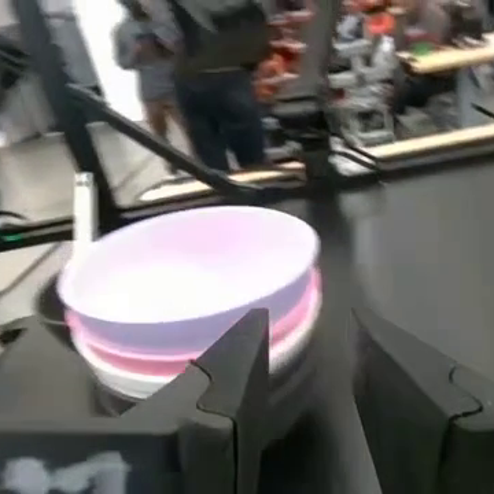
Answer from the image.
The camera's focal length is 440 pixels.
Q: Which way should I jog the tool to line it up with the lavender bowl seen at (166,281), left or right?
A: Left.
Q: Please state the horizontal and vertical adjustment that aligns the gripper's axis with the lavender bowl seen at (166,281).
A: Left 3.1 inches, then down 2.8 inches.
